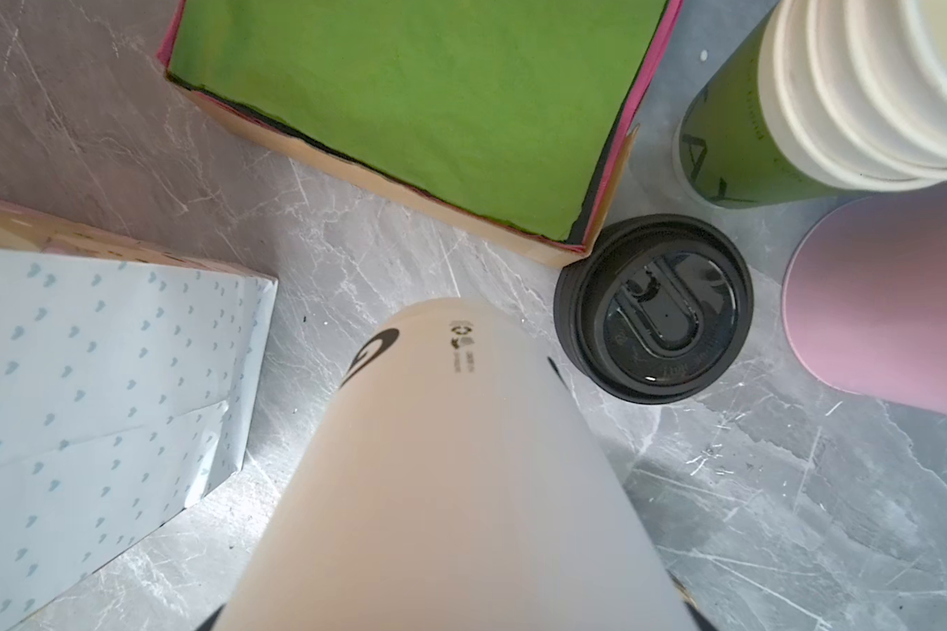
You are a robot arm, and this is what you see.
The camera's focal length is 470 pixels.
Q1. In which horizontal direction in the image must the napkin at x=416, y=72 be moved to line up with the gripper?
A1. right

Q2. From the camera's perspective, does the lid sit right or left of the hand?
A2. right

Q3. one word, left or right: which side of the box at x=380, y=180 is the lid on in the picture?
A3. right

